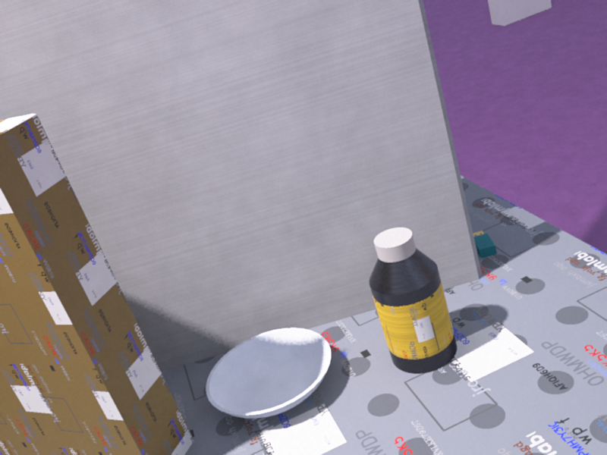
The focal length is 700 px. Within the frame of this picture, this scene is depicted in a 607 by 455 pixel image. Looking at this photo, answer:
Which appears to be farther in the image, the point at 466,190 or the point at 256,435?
the point at 466,190

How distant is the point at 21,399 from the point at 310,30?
363 mm

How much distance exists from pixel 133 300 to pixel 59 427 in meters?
0.14

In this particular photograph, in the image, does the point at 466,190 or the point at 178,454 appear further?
the point at 466,190

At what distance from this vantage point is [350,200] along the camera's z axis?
0.61 metres

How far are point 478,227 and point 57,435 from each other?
452 millimetres

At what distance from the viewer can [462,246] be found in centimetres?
63.8

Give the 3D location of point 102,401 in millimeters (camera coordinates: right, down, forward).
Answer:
(-143, 124, 499)

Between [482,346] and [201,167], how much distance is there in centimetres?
27.5

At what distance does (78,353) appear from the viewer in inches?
18.85

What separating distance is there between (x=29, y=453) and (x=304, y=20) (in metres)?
0.42

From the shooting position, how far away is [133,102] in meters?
0.56

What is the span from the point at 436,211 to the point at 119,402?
0.31 m

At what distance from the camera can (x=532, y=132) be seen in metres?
2.48

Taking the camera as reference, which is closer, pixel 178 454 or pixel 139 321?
pixel 178 454

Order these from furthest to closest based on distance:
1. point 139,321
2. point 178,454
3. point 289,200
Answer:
point 139,321 → point 289,200 → point 178,454

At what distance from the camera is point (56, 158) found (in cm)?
46.1

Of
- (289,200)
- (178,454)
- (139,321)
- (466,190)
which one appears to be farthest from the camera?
(466,190)

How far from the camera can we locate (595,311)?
0.57 metres

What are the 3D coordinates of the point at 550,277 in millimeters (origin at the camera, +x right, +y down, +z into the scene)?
(220, 44, 625)

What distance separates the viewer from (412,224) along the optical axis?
0.63 metres

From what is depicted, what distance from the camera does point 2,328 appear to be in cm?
50.0

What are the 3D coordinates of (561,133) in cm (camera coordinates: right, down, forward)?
(88.1, -32.0, 239.9)
